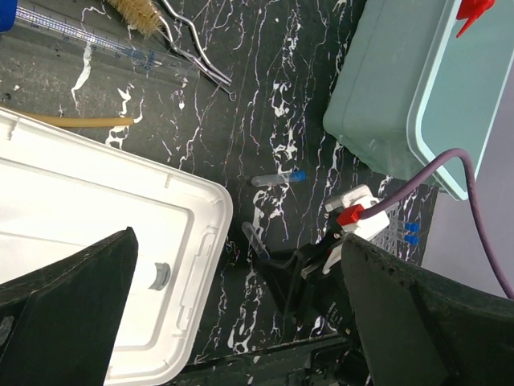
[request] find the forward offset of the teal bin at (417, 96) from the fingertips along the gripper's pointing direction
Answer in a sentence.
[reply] To be level with the teal bin at (417, 96), the gripper must still advance 22.5 centimeters.
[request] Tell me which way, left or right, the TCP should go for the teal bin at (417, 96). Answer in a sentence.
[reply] Relative to my fingers, the teal bin at (417, 96) is on my right.
